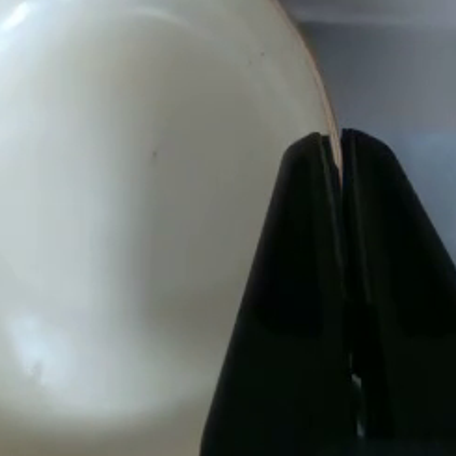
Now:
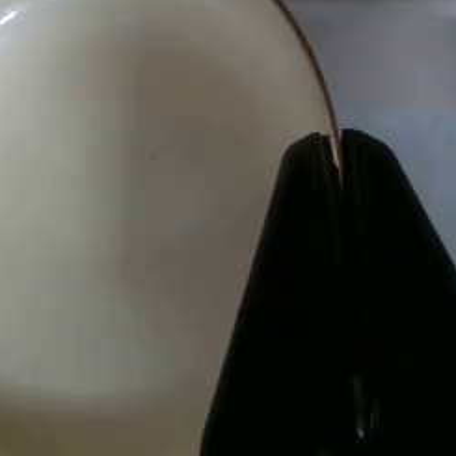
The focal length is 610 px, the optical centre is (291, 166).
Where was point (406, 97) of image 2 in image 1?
[435, 121]
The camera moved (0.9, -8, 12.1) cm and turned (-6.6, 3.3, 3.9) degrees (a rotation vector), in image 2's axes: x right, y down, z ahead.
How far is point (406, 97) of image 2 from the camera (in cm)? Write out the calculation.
Match in image 1: (435, 121)
Lens distortion: small
Without the rotation = (435, 121) rotated by (6.6, -3.3, -3.9) degrees = (395, 42)
Parallax in y = 42 - 97 = -55 px
Pixels from centre = 42 - 166 = -124 px
Depth = (focal length * move down - pixels from centre * move ahead) / parallax = (610 * (-8) - (-124) * 12.1) / (-55) = (-4880 - (-1500.4)) / (-55) = -3379.6 / (-55) = 61.4 cm
